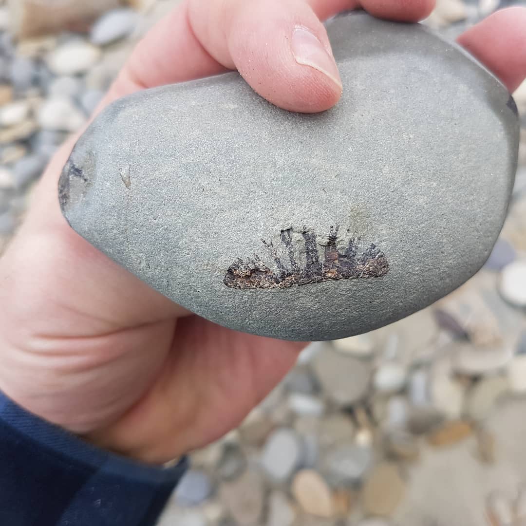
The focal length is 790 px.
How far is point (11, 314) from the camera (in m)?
0.38
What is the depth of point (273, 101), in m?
0.34
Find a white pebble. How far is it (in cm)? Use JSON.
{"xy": [73, 58], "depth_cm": 70.2}
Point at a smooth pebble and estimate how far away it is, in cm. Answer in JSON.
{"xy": [342, 376], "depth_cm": 54.4}
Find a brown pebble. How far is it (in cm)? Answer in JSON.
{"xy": [383, 490], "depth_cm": 51.3}
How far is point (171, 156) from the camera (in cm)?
33.5
